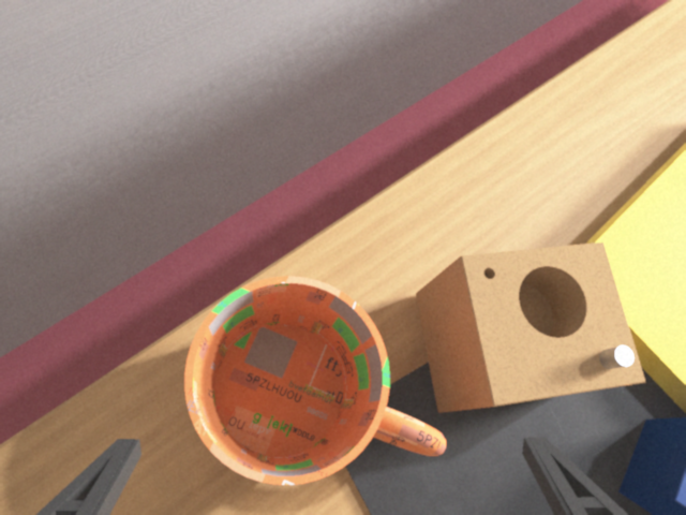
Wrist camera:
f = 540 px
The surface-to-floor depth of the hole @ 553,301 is 1.1in.
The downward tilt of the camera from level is 70°.
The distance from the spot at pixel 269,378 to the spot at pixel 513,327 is 4.8in.
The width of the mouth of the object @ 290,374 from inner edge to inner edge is 2.9in.
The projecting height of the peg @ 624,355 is 0.4in.
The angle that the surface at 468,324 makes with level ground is 90°.
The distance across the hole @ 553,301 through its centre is 1.3in.
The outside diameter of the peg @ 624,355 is 0.3in.
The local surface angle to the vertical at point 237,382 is 90°.
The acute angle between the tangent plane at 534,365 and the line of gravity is 90°.
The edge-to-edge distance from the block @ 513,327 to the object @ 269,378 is 0.7in.
